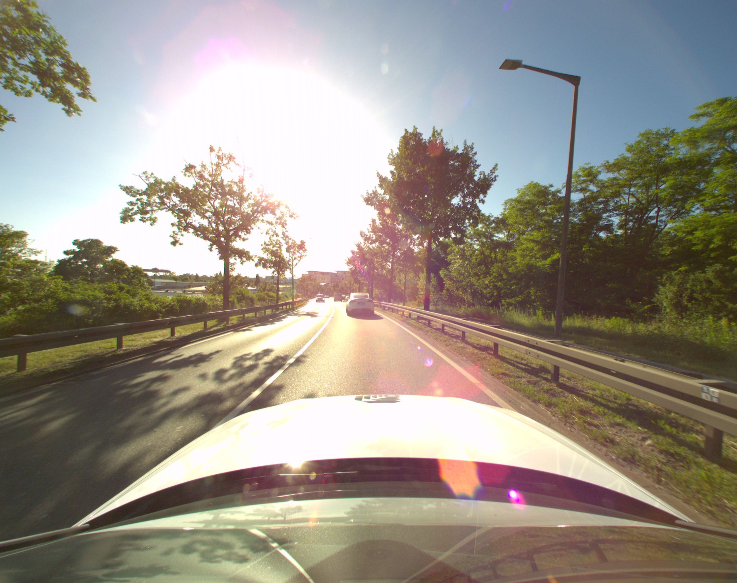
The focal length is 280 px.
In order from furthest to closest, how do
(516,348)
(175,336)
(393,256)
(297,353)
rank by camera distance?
(393,256) → (175,336) → (297,353) → (516,348)

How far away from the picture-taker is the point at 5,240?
9.61 m

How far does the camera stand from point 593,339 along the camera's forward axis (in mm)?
8829

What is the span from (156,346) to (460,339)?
861 centimetres

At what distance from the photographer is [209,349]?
7766 mm

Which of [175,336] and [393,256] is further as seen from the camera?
[393,256]

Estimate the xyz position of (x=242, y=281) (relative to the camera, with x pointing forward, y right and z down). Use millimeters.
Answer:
(30821, -14679, -979)

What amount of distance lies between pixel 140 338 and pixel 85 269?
13.2 meters

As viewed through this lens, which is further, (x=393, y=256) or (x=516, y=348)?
(x=393, y=256)

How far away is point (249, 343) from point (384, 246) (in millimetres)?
22233

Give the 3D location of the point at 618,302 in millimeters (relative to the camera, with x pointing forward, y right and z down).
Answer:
(15935, 14154, 729)

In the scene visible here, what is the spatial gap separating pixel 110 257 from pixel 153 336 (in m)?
13.8

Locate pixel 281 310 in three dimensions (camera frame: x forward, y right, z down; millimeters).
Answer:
(23458, -7856, 1746)

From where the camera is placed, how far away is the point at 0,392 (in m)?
4.21

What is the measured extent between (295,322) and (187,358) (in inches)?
334

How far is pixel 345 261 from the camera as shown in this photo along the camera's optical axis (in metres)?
51.1

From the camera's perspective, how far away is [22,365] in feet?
18.2

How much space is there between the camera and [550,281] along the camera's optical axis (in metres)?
18.4

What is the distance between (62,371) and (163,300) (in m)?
10.8

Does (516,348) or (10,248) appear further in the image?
(10,248)

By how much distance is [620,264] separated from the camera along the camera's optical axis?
17950mm

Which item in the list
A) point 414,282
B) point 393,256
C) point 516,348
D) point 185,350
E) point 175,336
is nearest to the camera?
point 516,348

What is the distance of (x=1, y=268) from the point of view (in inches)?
362
